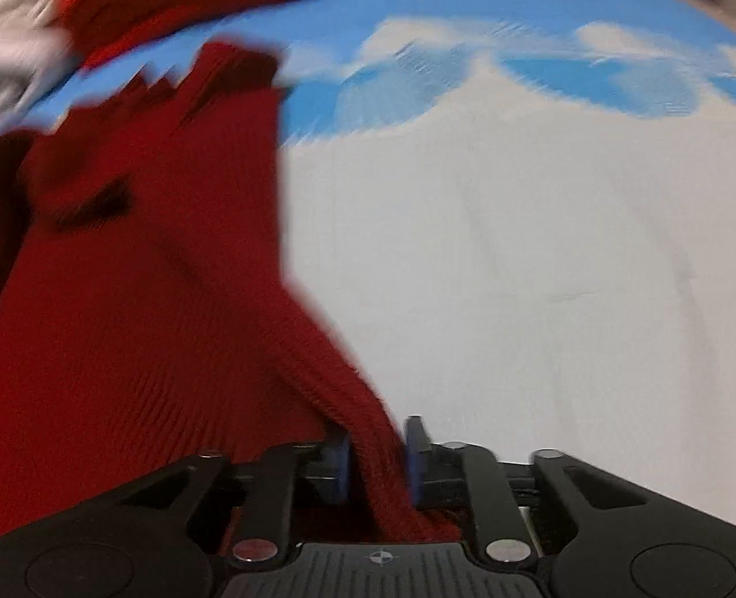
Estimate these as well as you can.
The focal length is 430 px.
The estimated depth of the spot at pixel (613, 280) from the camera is 21.9 cm.
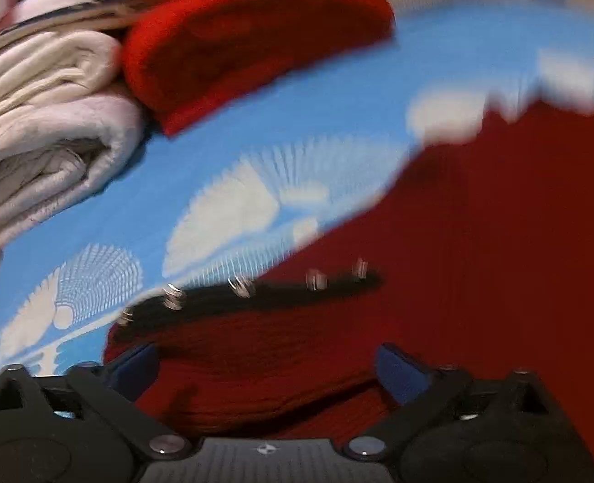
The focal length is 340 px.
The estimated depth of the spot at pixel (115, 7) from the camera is 48.4 cm.
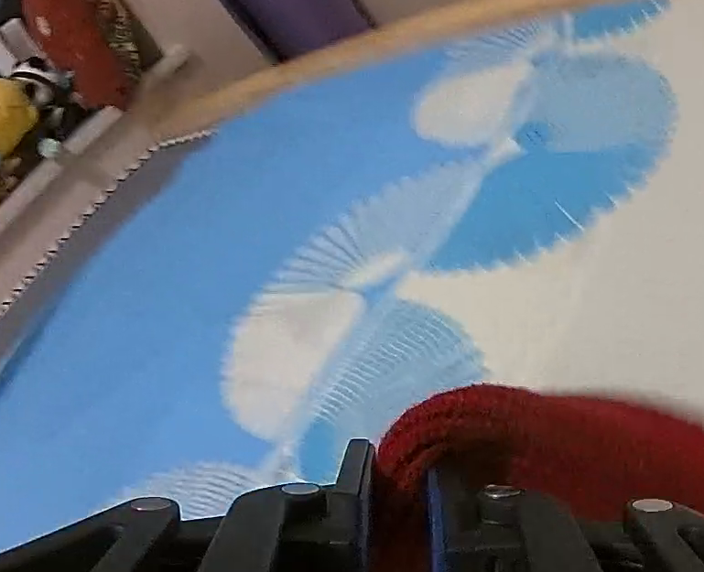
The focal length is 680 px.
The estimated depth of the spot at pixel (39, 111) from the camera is 130.0 cm.
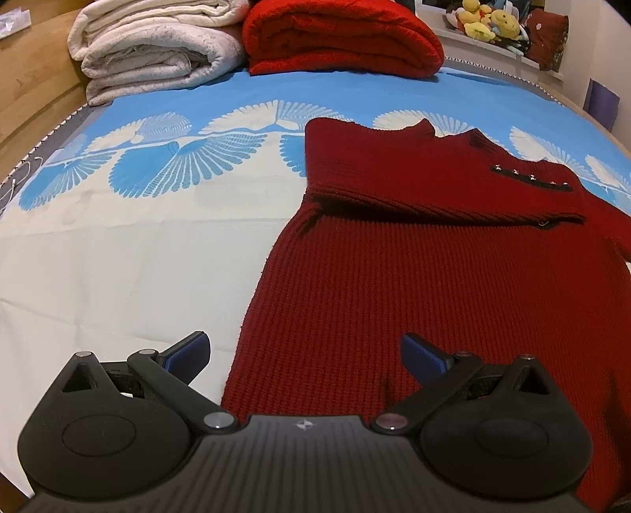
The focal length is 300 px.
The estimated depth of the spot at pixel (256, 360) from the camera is 19.7 cm.
